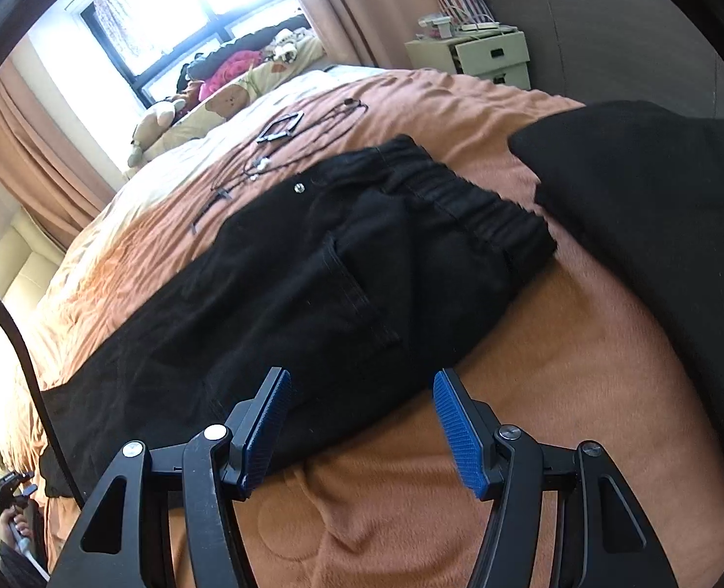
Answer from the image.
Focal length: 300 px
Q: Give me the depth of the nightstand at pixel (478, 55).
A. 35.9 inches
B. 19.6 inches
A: A.
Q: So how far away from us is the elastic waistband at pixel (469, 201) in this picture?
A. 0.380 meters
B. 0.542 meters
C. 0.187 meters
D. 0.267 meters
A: C.
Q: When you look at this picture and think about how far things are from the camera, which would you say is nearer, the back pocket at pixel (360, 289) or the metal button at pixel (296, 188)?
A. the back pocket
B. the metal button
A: A.
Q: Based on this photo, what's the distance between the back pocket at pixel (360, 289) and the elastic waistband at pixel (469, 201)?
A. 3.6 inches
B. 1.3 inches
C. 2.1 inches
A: A.
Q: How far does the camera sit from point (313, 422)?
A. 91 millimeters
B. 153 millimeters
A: B.
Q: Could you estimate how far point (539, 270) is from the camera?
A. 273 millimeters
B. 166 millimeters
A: B.
